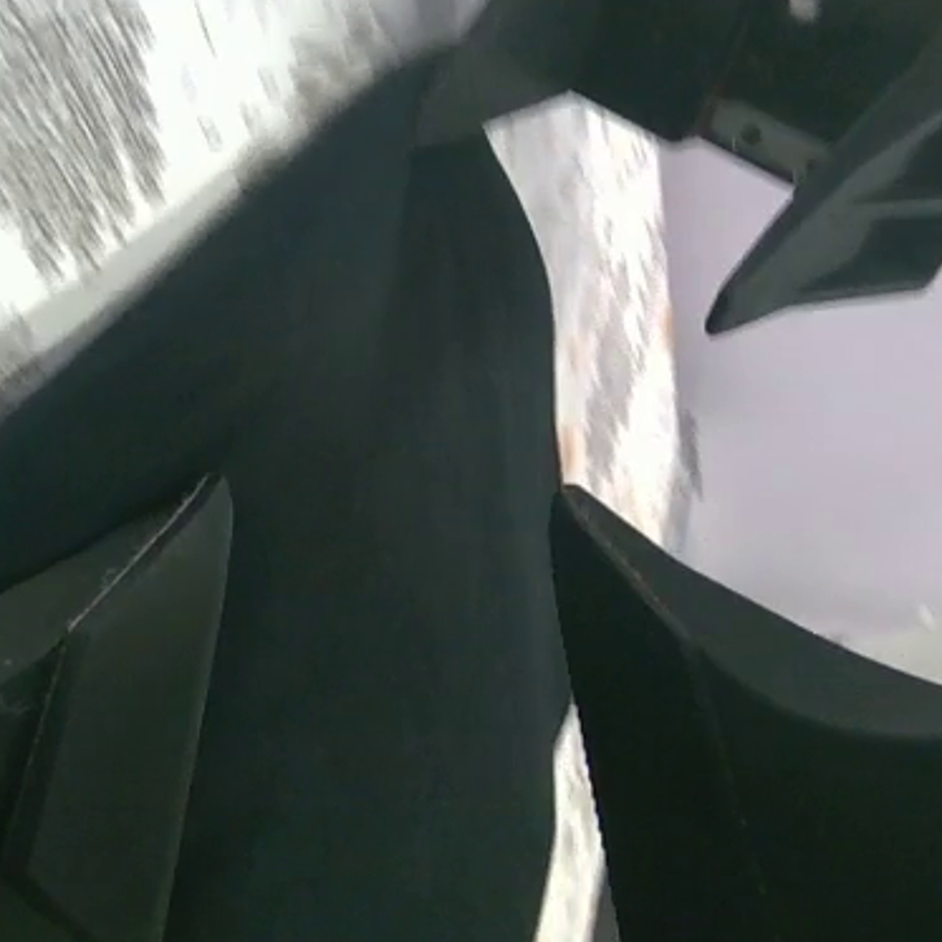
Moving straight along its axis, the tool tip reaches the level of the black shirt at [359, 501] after 1.2 in.
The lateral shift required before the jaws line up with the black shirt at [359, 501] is 0.2 in left.
